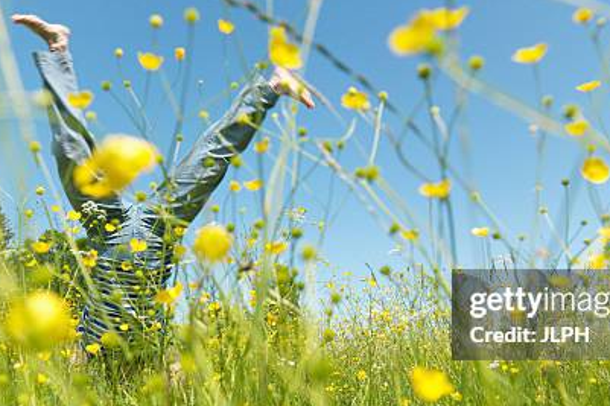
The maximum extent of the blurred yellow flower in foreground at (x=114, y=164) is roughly 0.024m.
